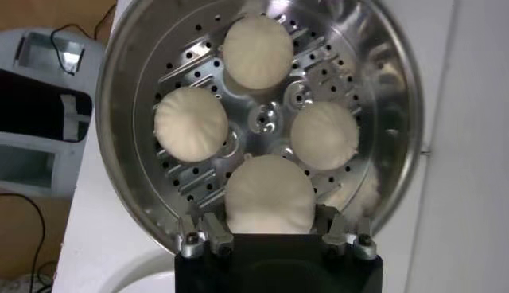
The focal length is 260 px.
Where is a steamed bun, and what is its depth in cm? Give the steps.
Location: (192, 119)
Edges: (191, 87), (191, 162)
Size in pixels = 162 − 87 = 75 px
Actual size ≈ 7.3 cm
Depth = focal length × actual size / size in pixels = 260 × 7.3 / 75 = 25.3 cm
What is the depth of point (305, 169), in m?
0.310
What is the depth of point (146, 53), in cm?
26.9
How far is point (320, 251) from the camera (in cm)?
15.0
